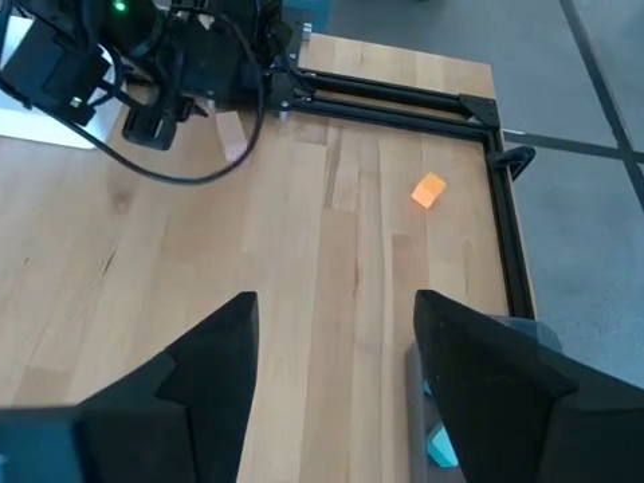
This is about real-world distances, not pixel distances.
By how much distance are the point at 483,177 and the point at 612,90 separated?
2043 mm

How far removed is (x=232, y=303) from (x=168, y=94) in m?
0.386

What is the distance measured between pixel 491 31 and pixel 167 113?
2317 mm

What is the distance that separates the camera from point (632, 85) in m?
2.239

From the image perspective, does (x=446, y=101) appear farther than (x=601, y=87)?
No

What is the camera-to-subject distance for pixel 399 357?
0.492 metres

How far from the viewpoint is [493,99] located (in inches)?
27.81

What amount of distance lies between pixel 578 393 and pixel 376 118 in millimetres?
632

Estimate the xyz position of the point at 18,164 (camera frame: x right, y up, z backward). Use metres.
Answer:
(-0.388, 0.098, -0.524)

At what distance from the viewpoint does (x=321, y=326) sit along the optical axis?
493 millimetres

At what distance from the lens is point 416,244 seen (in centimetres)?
57.0

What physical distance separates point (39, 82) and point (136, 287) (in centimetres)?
23.2

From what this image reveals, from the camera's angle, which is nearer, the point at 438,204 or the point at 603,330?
the point at 438,204

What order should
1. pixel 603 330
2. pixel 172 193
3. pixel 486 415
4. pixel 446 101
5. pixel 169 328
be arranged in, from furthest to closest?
pixel 603 330 → pixel 446 101 → pixel 172 193 → pixel 169 328 → pixel 486 415

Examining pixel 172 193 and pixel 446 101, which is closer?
pixel 172 193

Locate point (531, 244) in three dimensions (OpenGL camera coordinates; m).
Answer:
(0.767, -0.012, -1.634)

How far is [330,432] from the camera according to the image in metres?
0.440

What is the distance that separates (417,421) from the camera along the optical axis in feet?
1.456

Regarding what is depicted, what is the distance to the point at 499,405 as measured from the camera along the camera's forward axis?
7.5cm

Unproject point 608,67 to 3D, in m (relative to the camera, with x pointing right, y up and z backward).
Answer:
(1.454, 0.884, -2.279)

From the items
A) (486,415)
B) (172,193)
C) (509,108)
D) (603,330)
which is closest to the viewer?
(486,415)

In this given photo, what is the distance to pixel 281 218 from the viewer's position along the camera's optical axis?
0.554m

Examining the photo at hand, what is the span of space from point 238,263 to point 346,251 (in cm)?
13.6
